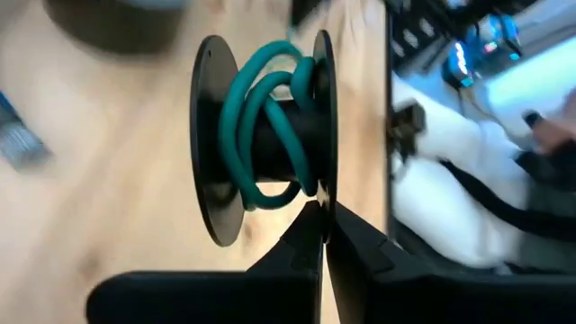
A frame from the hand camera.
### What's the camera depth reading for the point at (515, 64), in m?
2.679 metres

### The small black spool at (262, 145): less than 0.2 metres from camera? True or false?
true

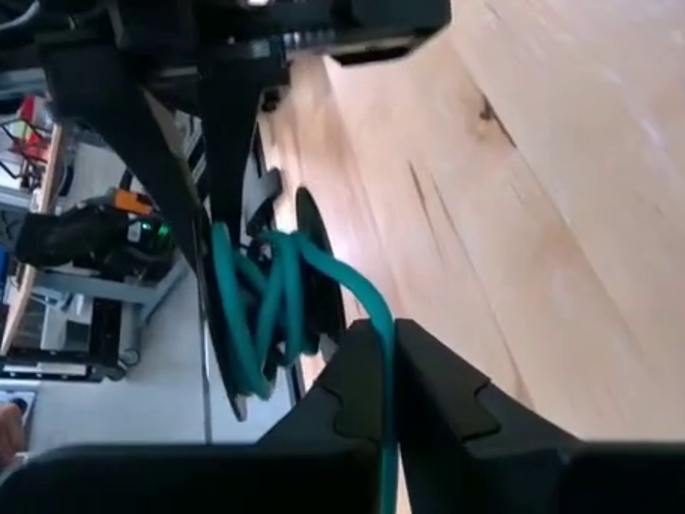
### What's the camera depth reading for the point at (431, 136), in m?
0.252 metres

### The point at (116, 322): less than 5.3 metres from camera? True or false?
true

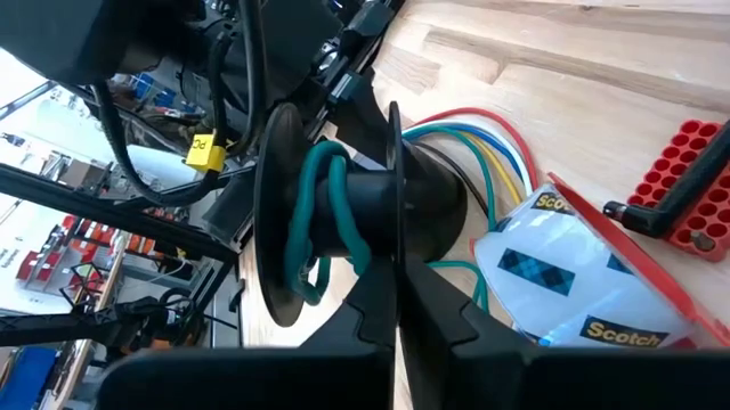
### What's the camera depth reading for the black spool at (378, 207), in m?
0.110 metres

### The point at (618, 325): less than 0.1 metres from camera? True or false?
false

